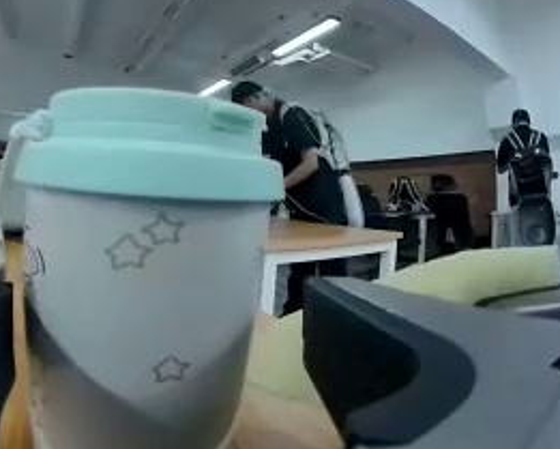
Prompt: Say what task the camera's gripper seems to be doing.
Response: Reaching for or handling a cup

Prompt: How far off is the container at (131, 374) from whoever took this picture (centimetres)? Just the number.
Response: 7.8

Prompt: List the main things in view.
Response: A lidded cup, part of a dark grey gripper, wooden-topped tables, two people wearing things on their backs, and ceiling lights are in view.

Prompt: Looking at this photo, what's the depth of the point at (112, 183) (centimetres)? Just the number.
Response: 6.1

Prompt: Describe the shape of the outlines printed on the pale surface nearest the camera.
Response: They are five-pointed stars.

